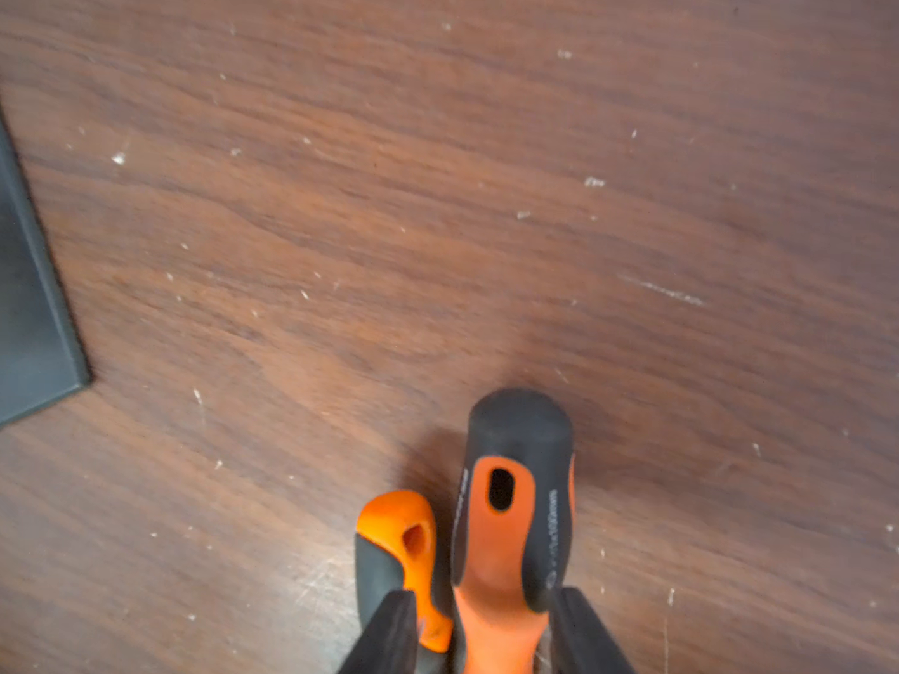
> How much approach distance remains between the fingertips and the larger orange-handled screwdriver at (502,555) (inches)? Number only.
0.4
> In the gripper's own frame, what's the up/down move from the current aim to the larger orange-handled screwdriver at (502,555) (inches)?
0.3 up
